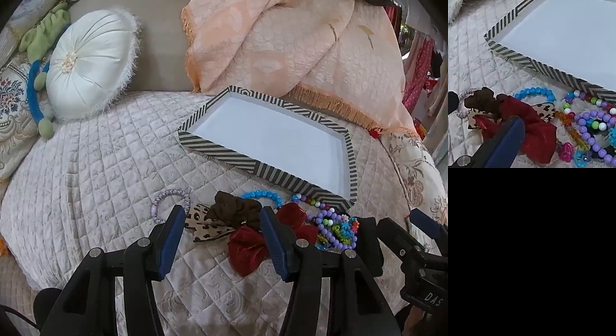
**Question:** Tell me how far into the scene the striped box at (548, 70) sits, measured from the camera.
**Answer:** I'd estimate 28.6 centimeters.

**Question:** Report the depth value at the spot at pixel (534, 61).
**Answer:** About 29.7 centimeters from the camera.

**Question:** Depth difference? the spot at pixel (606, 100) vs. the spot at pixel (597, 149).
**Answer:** I'd say 4.0 centimeters.

